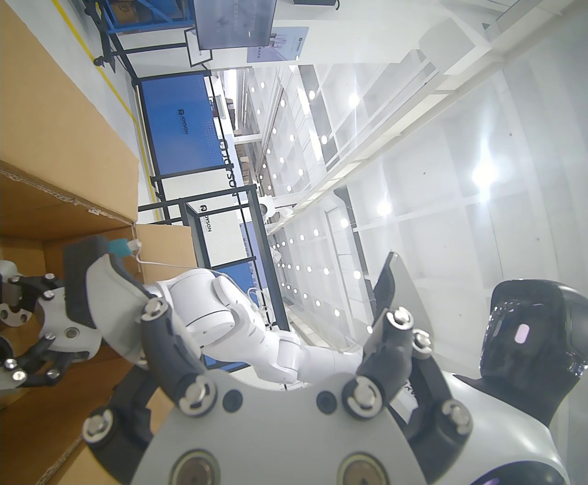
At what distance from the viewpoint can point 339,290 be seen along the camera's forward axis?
5.940m

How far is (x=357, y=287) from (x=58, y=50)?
5.955m

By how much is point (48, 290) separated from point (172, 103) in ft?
12.837

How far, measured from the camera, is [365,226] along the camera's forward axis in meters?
4.993

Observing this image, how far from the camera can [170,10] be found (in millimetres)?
2148

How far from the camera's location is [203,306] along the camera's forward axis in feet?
0.990

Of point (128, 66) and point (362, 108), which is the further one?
point (362, 108)

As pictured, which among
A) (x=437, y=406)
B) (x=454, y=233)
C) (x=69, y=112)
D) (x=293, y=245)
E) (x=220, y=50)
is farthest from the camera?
(x=293, y=245)

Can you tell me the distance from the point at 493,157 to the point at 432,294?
248.7 cm

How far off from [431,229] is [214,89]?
4391mm

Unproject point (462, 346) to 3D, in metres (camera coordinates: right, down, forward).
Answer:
(3.319, 1.818, 3.823)

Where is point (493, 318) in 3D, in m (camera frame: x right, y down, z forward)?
(0.450, 0.152, 0.436)

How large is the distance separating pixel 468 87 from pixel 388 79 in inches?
50.36

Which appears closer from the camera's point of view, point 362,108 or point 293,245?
point 362,108

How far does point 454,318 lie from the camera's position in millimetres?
3874

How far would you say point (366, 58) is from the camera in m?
3.053

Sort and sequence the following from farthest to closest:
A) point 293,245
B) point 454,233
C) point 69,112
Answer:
1. point 293,245
2. point 454,233
3. point 69,112

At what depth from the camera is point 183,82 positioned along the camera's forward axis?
3186 mm

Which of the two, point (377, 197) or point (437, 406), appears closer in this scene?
point (437, 406)

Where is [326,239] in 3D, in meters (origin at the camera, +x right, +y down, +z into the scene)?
(1.235, -0.192, 5.982)

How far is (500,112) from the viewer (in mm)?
2743

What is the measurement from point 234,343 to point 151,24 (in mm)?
3560

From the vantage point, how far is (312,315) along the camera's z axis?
666.8 cm
